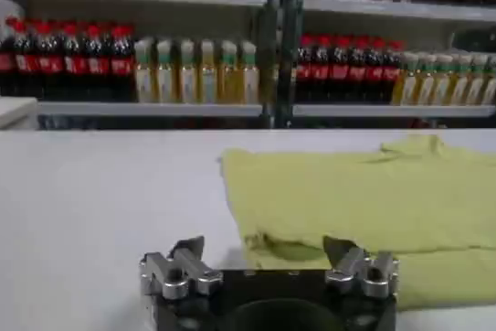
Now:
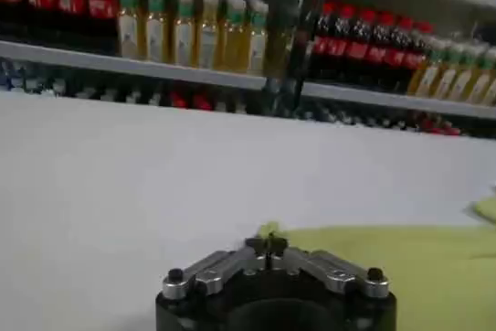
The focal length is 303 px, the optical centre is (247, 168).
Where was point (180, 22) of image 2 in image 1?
[184, 69]
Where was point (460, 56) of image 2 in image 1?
[435, 64]
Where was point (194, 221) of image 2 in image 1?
[188, 190]
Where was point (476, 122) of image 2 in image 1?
[468, 122]
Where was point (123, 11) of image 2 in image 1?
[139, 66]
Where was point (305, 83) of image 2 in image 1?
[296, 105]
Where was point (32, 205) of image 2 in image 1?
[89, 188]
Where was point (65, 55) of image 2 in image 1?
[95, 106]
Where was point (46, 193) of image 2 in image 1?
[96, 182]
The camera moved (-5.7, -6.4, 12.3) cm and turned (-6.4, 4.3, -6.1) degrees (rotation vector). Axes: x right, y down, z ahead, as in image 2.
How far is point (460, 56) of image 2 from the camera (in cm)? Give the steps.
In image 1: (435, 64)
Lens distortion: small
Without the rotation = (435, 64) rotated by (6.4, -4.3, 6.1) degrees = (423, 50)
Disparity in x = 423 - 460 = -37 px
Pixels from centre = 423 - 247 = 176 px
Depth = (focal length × move right - pixels from centre × move ahead) / disparity = (303 × (-5.7) - 176 × 12.3) / (-37) = (-1727.1 - 2164.8) / (-37) = -3891.9 / (-37) = 105.2 cm
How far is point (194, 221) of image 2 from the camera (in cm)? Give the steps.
In image 1: (188, 190)
Lens distortion: small
Without the rotation = (188, 190) rotated by (6.4, -4.3, 6.1) degrees = (164, 149)
Disparity in y = 149 - 221 = -72 px
Pixels from centre = 149 - 168 = -19 px
Depth = (focal length × move down - pixels from centre × move ahead) / disparity = (303 × (-6.4) - (-19) × 12.3) / (-72) = (-1939.2 - (-233.7)) / (-72) = -1705.5 / (-72) = 23.7 cm
